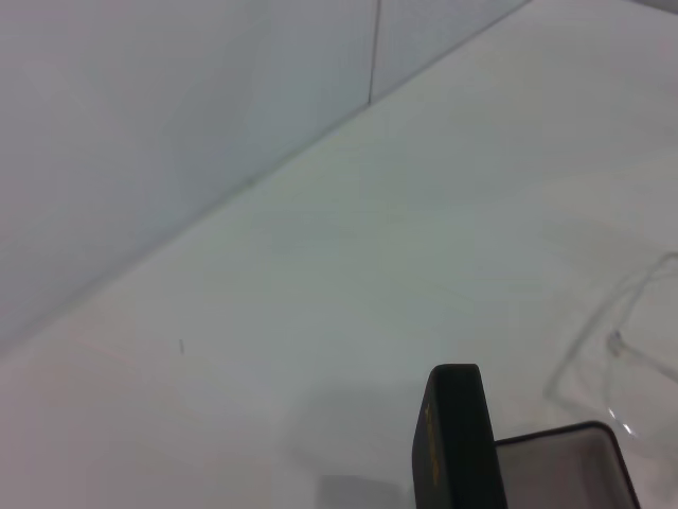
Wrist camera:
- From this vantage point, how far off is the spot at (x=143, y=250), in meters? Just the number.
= 0.409
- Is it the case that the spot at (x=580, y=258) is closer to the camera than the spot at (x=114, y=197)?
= No
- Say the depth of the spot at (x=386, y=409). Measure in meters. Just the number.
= 0.340
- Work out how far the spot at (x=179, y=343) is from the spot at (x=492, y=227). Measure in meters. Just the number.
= 0.222
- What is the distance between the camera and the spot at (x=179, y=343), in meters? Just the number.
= 0.370
